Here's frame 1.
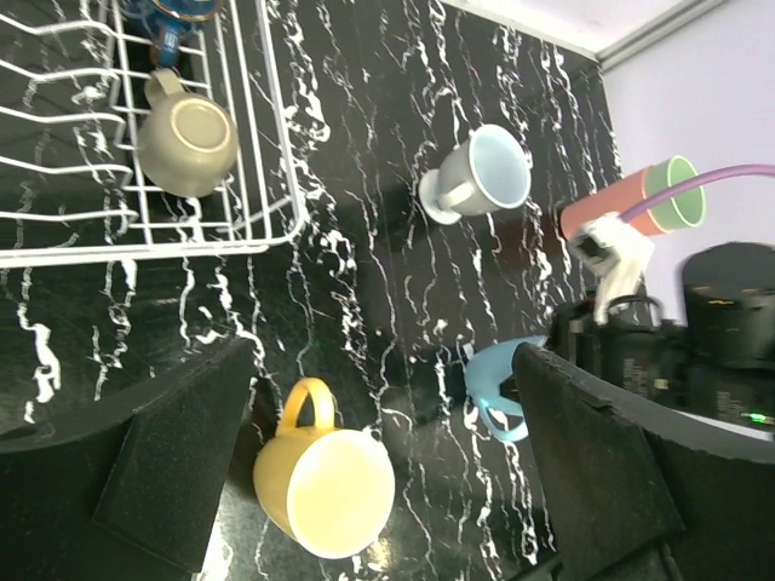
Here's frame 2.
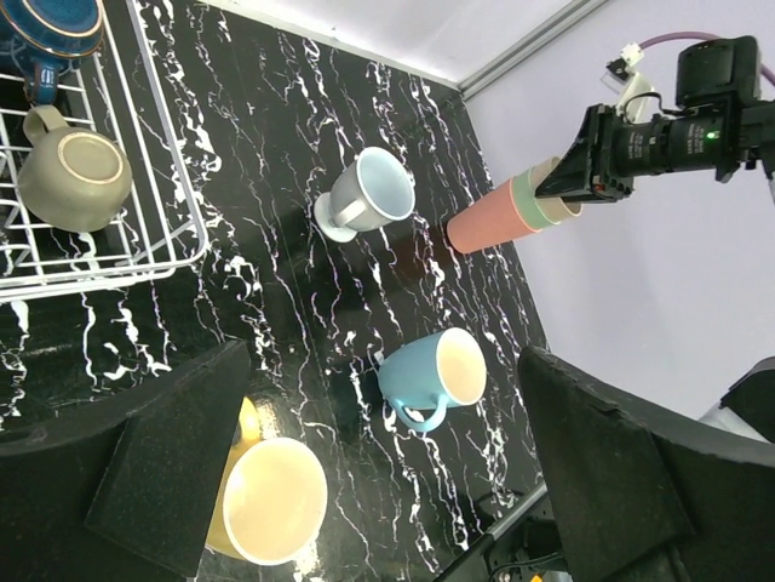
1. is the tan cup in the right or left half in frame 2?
left
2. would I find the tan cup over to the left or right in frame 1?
left
